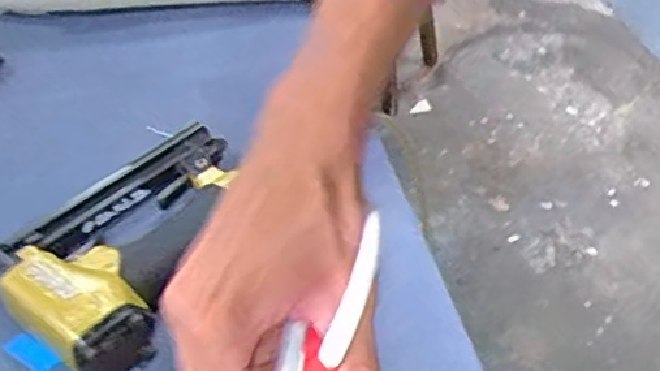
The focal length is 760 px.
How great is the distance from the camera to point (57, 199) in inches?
27.45

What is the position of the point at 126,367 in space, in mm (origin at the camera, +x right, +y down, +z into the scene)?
(-121, 109, 459)

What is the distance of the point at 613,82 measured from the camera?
6.462 feet

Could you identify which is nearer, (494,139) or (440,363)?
(440,363)

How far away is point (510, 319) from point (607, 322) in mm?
180

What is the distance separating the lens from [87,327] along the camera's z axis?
0.434 meters

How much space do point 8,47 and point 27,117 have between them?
87mm

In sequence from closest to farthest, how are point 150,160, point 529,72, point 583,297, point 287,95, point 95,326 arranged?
point 287,95 < point 95,326 < point 150,160 < point 583,297 < point 529,72

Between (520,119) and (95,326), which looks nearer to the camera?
(95,326)

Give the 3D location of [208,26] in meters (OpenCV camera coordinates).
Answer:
(-0.116, -0.154, 0.756)

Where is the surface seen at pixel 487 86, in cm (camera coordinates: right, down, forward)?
(40.6, -25.4, 194.9)

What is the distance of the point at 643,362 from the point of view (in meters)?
1.311

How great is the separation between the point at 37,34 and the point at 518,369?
986 mm

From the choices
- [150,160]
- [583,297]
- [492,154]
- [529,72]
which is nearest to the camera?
[150,160]

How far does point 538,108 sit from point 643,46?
482mm

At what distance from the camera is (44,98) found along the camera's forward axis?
2.233 feet

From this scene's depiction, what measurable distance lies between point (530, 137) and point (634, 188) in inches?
11.05

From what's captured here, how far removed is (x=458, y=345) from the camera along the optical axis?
18.74 inches

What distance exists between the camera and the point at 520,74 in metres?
2.007

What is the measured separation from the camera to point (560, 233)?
1.582 m

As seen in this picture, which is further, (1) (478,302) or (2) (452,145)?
(2) (452,145)

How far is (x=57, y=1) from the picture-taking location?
750mm

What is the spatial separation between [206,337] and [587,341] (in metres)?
1.223
